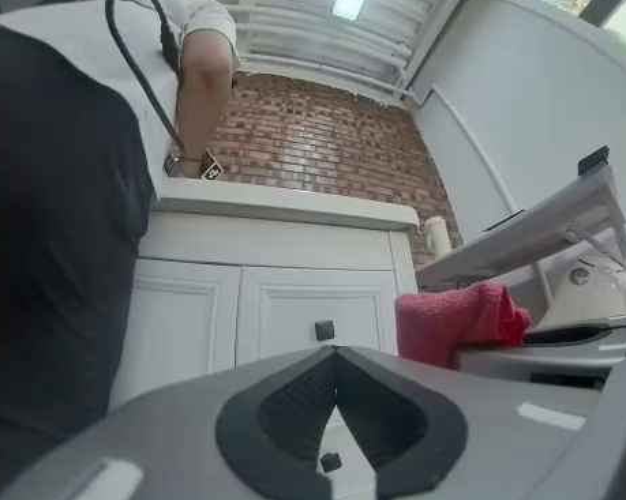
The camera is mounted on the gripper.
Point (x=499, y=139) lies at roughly 88.5cm from the camera.
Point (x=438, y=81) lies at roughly 134.5cm from the camera.
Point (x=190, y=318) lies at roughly 29.8cm from the camera.
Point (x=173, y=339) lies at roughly 28.0cm from the camera.
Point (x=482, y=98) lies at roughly 96.8cm from the camera.
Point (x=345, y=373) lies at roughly 9.2cm from the camera.
